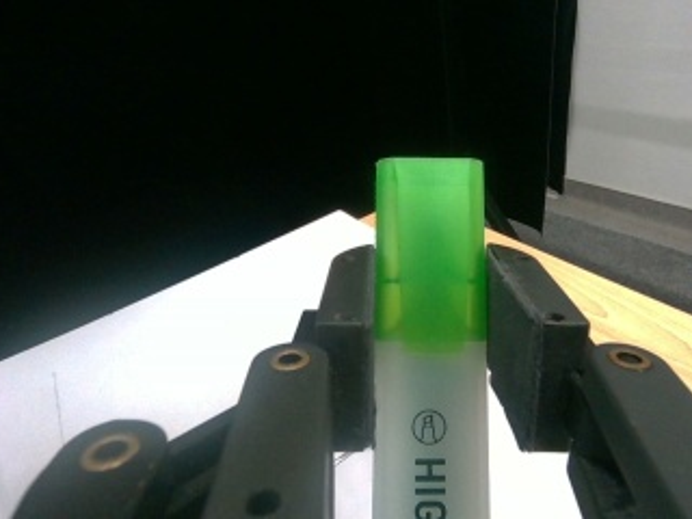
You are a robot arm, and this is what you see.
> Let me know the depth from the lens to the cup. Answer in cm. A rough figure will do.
Not in frame
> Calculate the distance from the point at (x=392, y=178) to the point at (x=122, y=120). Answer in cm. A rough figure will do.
70
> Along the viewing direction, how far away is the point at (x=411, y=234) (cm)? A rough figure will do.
10
